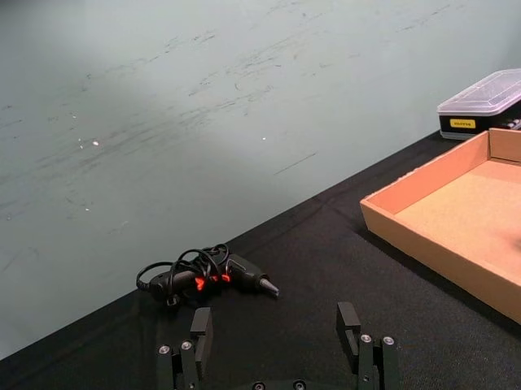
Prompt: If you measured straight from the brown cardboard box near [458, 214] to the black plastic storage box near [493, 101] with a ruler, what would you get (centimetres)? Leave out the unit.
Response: 20.7

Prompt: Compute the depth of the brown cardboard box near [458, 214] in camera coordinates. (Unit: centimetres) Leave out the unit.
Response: 33.7

